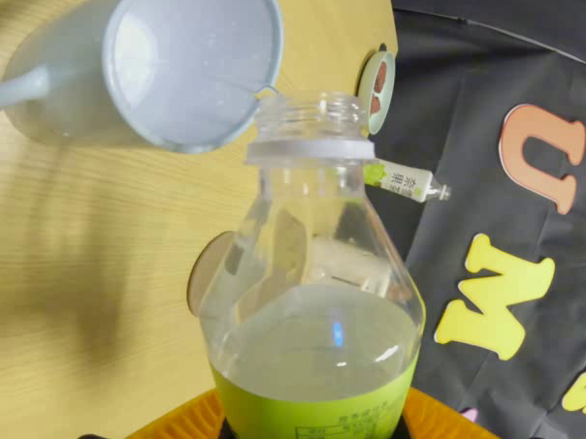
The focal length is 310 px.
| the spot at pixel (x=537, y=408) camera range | 55.7 cm |
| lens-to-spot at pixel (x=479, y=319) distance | 67.1 cm |
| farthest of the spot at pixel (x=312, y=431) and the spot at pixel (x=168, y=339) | The spot at pixel (x=168, y=339) |
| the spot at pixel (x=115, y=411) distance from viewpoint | 24.9 cm |
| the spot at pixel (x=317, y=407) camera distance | 6.4 cm |
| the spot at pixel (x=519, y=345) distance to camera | 62.3 cm |
